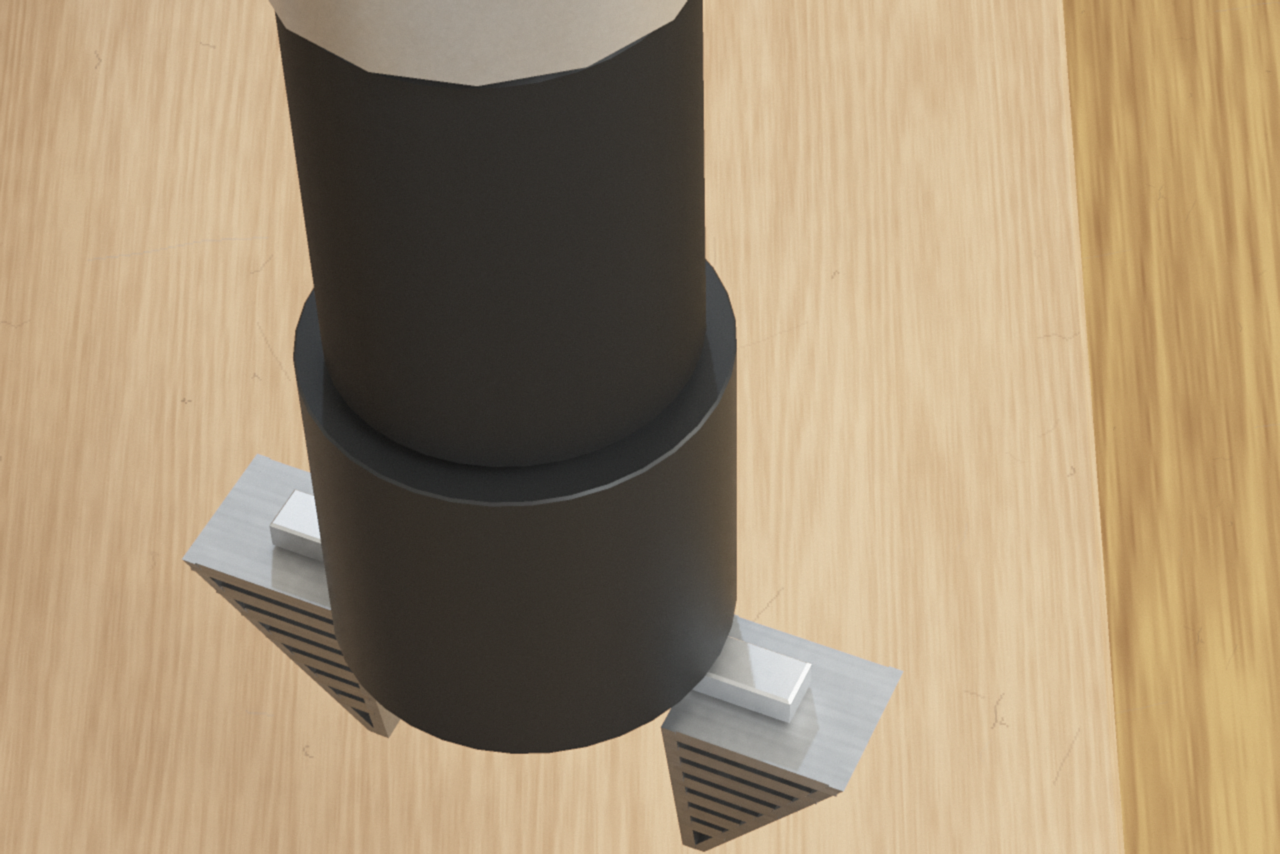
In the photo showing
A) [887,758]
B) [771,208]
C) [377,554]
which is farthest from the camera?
[771,208]

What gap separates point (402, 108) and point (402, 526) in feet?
0.266

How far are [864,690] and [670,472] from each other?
71 mm

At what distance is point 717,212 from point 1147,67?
3.016ft

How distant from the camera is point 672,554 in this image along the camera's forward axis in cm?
47.5

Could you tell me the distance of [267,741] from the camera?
28.73 inches

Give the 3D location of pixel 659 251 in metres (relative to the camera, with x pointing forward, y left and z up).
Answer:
(0.436, -0.003, 0.025)

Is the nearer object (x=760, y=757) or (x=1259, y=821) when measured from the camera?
(x=760, y=757)

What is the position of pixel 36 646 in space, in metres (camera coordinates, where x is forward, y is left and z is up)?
(0.739, 0.143, -0.052)

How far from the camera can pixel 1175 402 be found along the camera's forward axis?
1.580 m

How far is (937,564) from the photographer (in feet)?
2.475

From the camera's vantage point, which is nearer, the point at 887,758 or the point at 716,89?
the point at 887,758

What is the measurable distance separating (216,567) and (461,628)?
0.242 feet

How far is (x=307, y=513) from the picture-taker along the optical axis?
533 millimetres

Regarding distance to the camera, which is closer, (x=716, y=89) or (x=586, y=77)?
(x=586, y=77)

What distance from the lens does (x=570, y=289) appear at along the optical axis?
42.9cm

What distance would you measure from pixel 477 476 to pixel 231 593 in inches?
3.81

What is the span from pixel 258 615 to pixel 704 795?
0.084 m

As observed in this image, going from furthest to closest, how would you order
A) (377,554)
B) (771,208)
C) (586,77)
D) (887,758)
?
(771,208)
(887,758)
(377,554)
(586,77)

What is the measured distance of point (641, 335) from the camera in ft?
1.457

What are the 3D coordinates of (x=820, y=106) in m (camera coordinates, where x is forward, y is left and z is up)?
(0.812, -0.047, 0.084)

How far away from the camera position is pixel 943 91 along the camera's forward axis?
81.5cm

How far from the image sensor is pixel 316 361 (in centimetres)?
47.3
